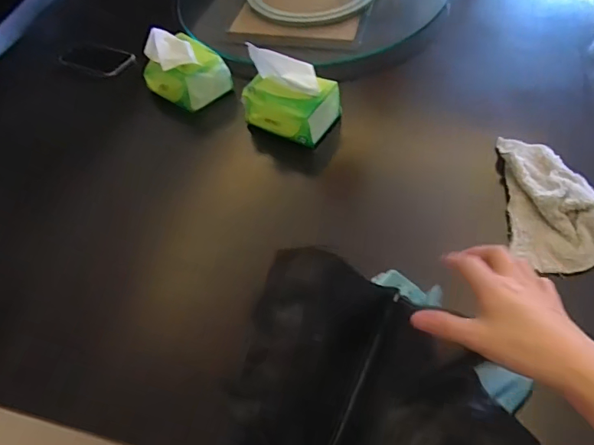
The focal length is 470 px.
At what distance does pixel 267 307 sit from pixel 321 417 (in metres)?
0.11

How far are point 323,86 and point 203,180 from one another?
108.2 cm

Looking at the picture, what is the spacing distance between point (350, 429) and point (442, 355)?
0.374 ft

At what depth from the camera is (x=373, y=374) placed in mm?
454

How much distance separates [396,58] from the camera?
3.426 feet

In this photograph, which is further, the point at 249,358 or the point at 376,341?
the point at 376,341

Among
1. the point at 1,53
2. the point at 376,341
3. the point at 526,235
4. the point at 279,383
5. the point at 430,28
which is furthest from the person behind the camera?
the point at 1,53

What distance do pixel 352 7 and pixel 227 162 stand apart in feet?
2.74

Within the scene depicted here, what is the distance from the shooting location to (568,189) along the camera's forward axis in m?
0.61

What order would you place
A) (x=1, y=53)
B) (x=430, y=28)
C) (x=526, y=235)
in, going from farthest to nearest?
(x=1, y=53), (x=430, y=28), (x=526, y=235)

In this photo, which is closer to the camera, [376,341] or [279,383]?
[279,383]

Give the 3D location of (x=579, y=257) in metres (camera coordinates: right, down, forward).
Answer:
(0.358, 0.044, 0.575)

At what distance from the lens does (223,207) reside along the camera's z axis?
1.75 m

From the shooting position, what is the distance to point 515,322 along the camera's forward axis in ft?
0.99

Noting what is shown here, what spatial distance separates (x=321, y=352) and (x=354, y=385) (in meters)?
0.06

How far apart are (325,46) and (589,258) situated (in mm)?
686

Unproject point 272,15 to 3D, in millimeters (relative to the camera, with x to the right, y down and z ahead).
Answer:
(-52, -452, 1029)

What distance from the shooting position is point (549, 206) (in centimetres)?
60.9

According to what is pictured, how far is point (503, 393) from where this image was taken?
0.38m

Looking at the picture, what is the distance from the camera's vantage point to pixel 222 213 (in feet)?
5.71

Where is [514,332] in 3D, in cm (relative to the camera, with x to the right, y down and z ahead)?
(14.2, 7.2, 29.9)

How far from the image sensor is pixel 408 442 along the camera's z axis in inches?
13.61

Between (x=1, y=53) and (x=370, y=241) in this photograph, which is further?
(x=370, y=241)
